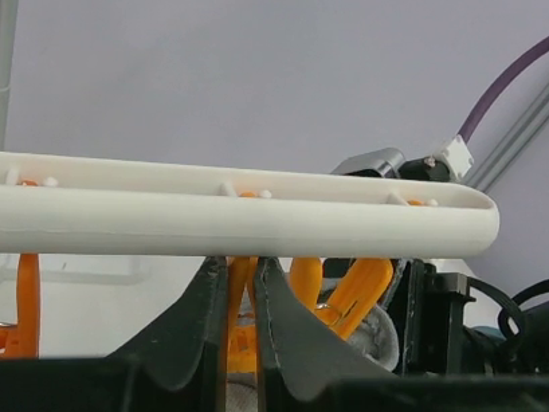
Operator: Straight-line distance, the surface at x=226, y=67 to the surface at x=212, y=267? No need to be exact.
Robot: roughly 18 inches
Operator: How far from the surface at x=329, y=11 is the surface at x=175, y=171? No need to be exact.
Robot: Estimated: 19 inches.
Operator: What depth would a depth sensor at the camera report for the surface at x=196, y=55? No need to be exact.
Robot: 21 inches from the camera.
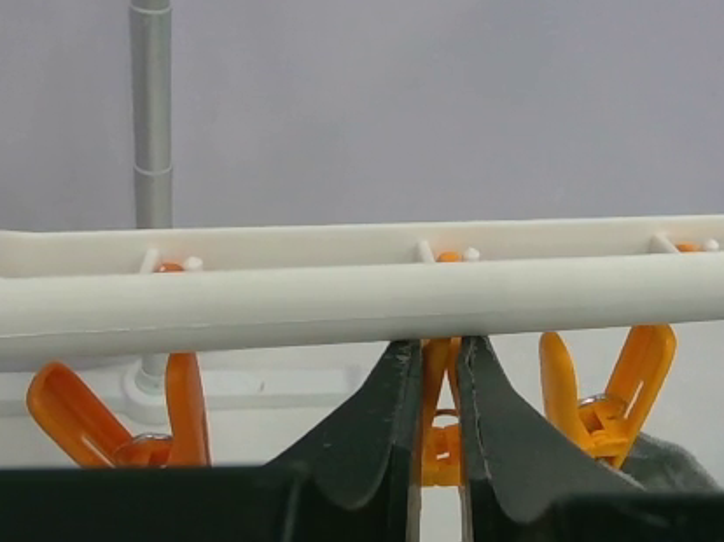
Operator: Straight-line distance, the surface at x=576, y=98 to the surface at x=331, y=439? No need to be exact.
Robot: roughly 23 inches
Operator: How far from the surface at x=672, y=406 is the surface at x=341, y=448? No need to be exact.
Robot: Estimated: 29 inches.
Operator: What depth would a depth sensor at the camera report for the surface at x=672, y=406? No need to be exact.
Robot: 28 inches from the camera.
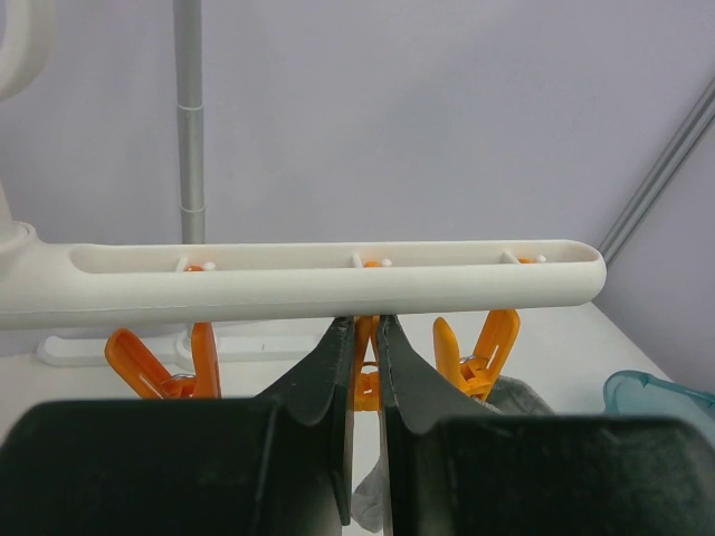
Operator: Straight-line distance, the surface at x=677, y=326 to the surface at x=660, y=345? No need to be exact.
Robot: roughly 2 inches
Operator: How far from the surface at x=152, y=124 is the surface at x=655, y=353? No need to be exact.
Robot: Estimated: 37 inches.
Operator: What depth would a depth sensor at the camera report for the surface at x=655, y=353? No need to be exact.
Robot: 34 inches from the camera.
